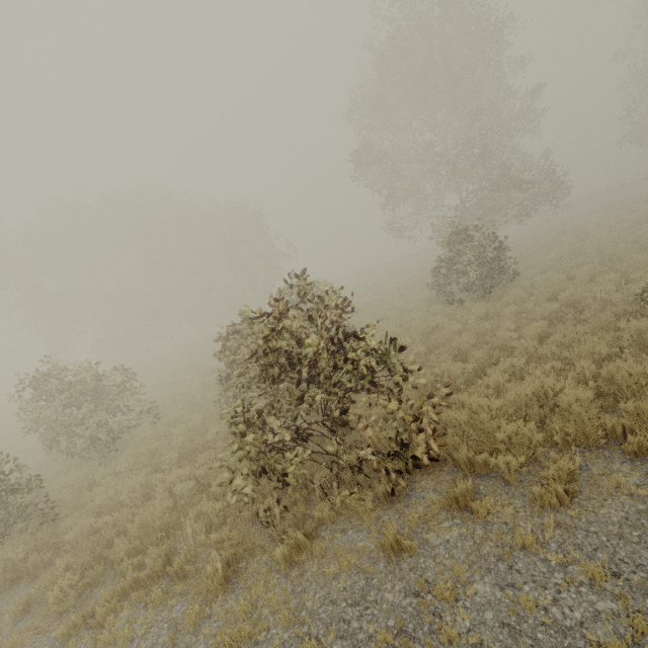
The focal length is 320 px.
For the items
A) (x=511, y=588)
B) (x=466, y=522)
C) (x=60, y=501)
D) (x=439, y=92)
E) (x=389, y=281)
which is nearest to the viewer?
(x=511, y=588)

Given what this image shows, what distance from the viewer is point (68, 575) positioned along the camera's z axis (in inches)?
208

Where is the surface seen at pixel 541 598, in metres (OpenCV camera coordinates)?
(2.17, 2.75, 3.24)

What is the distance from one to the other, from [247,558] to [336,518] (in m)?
1.46

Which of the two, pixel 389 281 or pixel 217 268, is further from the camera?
pixel 217 268

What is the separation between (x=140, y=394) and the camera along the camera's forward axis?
13703mm

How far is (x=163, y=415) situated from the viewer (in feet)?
42.2

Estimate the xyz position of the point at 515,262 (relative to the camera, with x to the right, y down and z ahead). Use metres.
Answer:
(7.88, -2.52, 13.31)

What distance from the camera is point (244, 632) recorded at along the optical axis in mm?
3779

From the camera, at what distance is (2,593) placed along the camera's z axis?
609 centimetres

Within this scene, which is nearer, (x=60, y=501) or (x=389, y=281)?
(x=60, y=501)

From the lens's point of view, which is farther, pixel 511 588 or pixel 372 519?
pixel 372 519

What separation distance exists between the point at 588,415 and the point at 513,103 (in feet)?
84.4

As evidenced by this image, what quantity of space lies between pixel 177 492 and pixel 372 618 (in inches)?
199

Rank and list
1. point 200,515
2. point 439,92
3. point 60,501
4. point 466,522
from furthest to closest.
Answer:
point 439,92
point 60,501
point 200,515
point 466,522

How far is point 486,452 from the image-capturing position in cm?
520

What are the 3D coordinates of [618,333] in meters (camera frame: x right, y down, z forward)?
(6.82, 0.22, 7.52)

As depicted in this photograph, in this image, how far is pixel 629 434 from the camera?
4.46 meters

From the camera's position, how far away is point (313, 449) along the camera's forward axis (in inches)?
283

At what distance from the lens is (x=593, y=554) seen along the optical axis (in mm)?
3463

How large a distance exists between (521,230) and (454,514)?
1359 inches

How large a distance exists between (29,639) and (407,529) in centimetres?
584

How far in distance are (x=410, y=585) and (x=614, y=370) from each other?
4.86m
